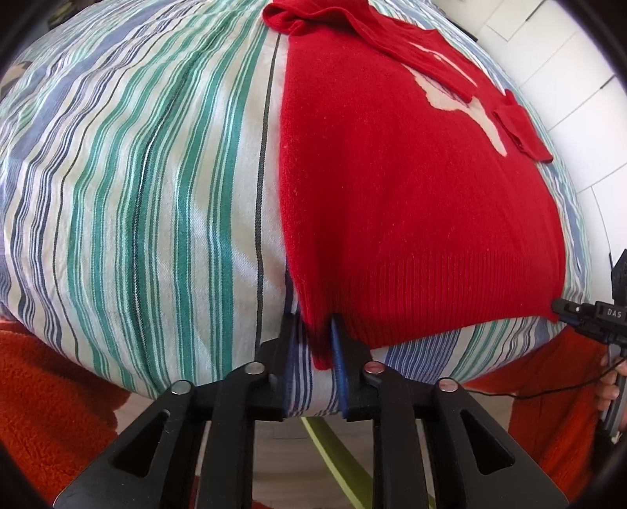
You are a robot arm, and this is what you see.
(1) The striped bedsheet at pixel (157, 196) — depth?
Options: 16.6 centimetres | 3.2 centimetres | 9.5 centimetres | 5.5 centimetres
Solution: 9.5 centimetres
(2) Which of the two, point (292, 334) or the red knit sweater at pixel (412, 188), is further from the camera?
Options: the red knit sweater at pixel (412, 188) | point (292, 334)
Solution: the red knit sweater at pixel (412, 188)
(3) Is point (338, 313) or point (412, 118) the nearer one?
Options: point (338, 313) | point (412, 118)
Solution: point (338, 313)
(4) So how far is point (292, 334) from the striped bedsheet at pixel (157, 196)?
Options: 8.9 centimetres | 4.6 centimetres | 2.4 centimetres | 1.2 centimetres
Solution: 8.9 centimetres
